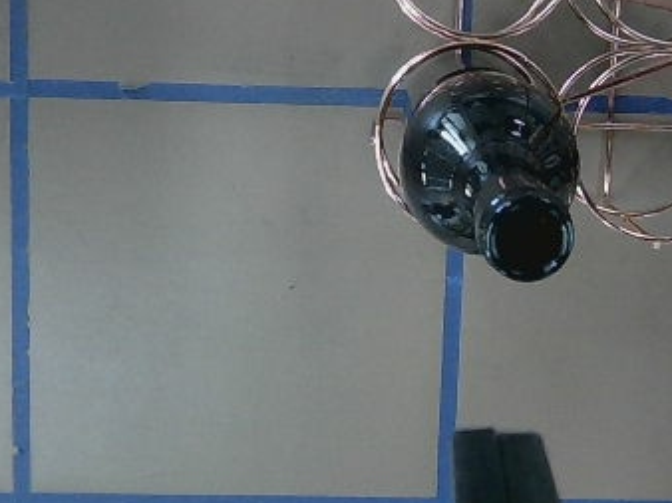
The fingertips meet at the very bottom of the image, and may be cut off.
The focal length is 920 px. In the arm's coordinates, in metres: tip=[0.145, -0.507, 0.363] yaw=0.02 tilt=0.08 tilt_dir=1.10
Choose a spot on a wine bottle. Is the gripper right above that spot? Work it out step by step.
Wine bottle: pixel (488, 144)
Going straight down, the gripper lands at: (427, 224)
Offset right in the image ≈ 0.018 m
Offset up in the image ≈ 0.052 m
Image right, in the arm's axes = (cos(yaw), sin(yaw)) = (cos(0.02), sin(0.02)) = (1.000, 0.020)
Image up, in the arm's axes = (-sin(yaw), cos(yaw)) = (-0.020, 1.000)
Move = offset right × image right + offset up × image up = 0.018 × (1.000, 0.020) + 0.052 × (-0.020, 1.000) = (0.017, 0.052) m
Target = tip + move = (0.145, -0.507) + (0.017, 0.052) = (0.162, -0.455) m
Distance to move = √(0.017² + 0.052²) = 0.055 m
Lined up (within 0.02 m)? 0.055 ≥ 0.02, so no
